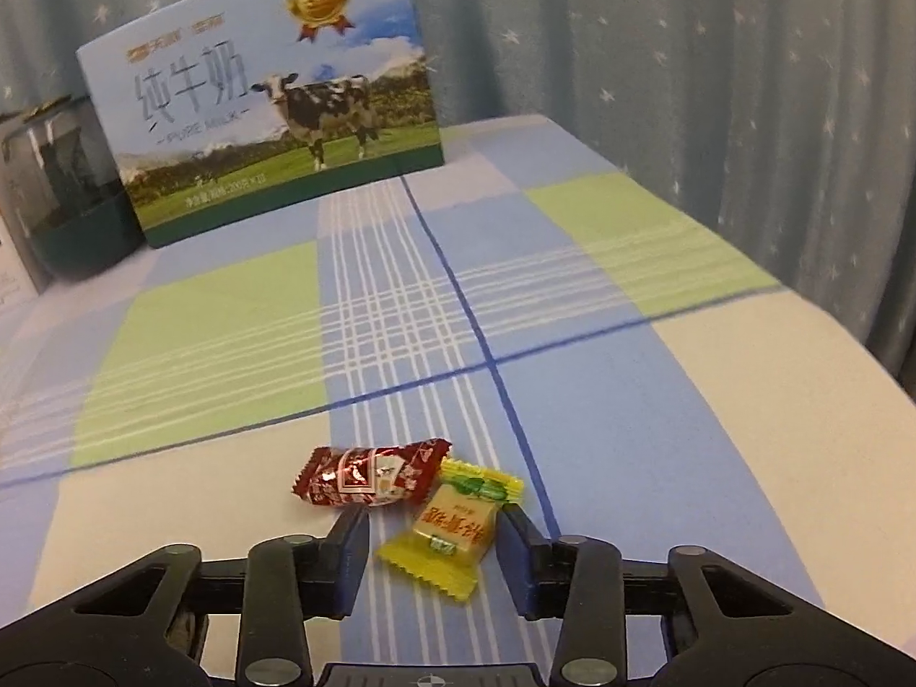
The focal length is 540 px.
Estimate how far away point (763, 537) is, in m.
0.149
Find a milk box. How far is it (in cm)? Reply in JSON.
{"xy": [281, 105], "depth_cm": 38.1}
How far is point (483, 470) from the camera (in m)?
0.180
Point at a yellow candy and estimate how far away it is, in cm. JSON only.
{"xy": [450, 531], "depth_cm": 16.7}
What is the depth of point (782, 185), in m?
0.748
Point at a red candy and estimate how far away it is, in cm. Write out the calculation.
Location: (371, 477)
Edges: (295, 482), (440, 471)
Size in the image = √((440 − 295)² + (482 − 471)²) = 145 px
True size ≈ 5.2 cm
Depth = focal length × true size ÷ size in the image = 540 × 5.2 ÷ 145 = 19.4 cm
